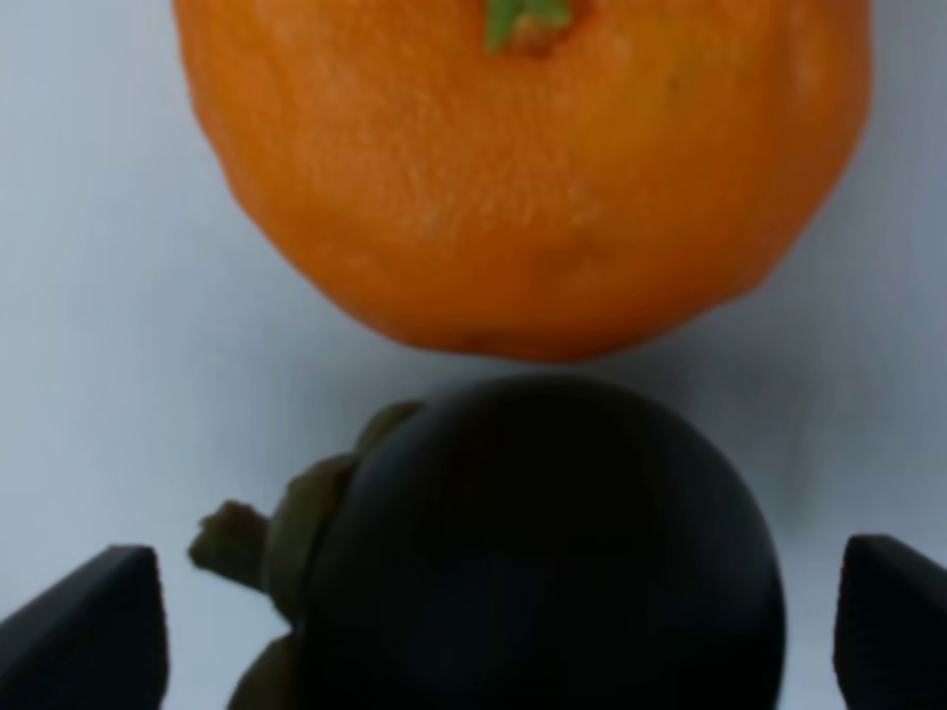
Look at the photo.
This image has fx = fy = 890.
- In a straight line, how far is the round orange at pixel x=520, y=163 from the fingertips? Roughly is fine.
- approx 6 cm
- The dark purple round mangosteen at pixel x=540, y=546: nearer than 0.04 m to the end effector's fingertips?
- Yes
